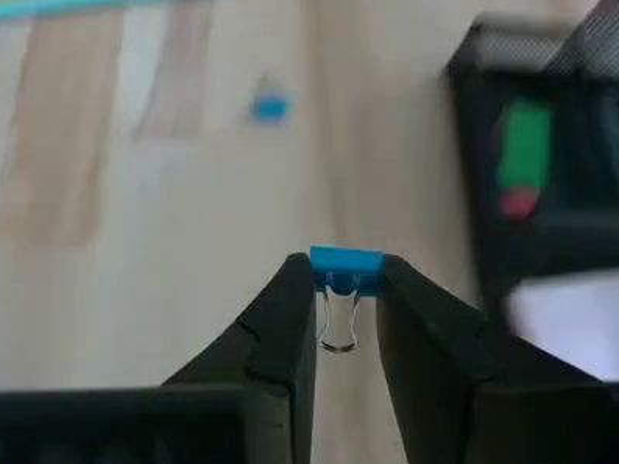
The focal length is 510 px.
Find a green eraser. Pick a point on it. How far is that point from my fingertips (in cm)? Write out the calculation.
Where the fingertips would meet: at (361, 278), depth ≈ 10.9 cm
Green eraser: at (523, 167), depth ≈ 24.4 cm
Ahead = object depth - fingertip depth = 24.4 - 10.9 = 13.5 cm
Right of the fingertips ≈ 9.1 cm
Down from the fingertips ≈ -3.0 cm
Total distance = √(ahead² + right² + down²) = √(13.5² + 9.1² + (-3.0)²) = 16.6 cm
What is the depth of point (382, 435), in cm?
19.1
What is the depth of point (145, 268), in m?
0.21
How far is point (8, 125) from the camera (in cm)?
22.4
